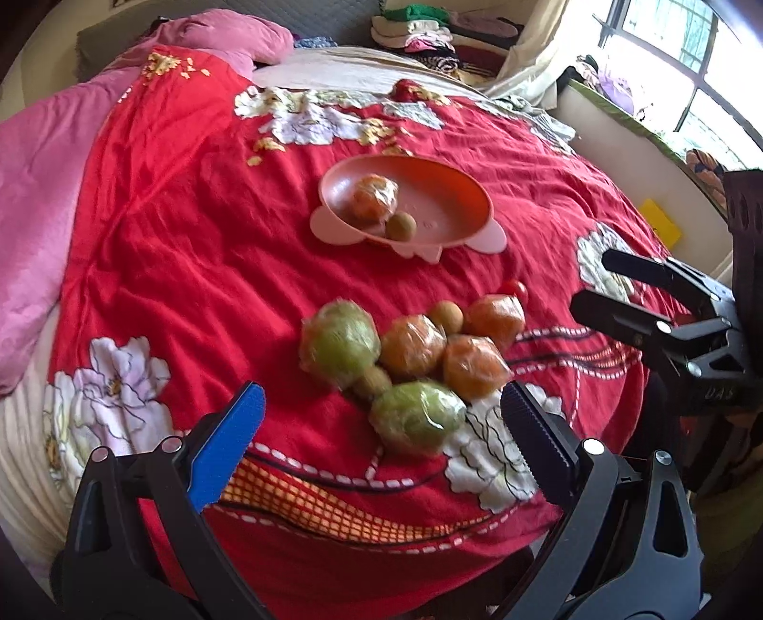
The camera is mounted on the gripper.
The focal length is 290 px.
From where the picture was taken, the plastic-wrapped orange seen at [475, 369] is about 15.7 centimeters away.
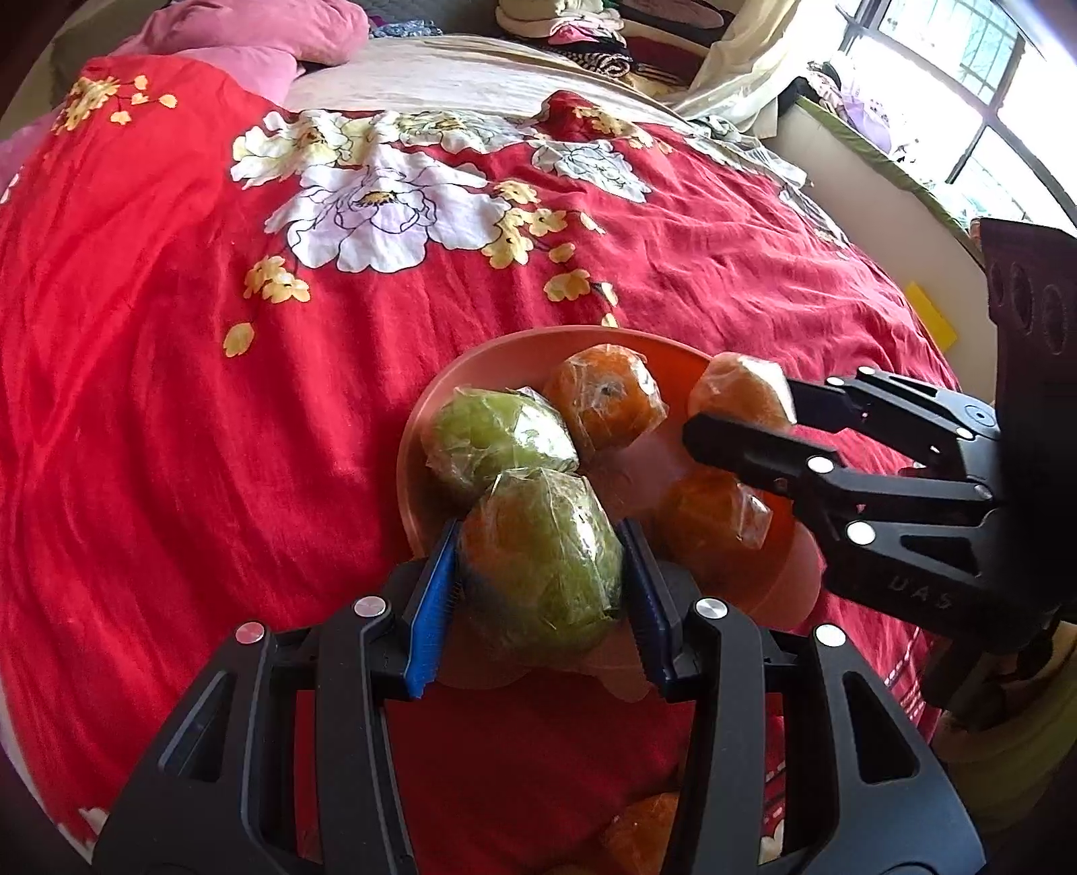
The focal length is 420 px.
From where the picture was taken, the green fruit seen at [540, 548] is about 9.7 centimeters away.
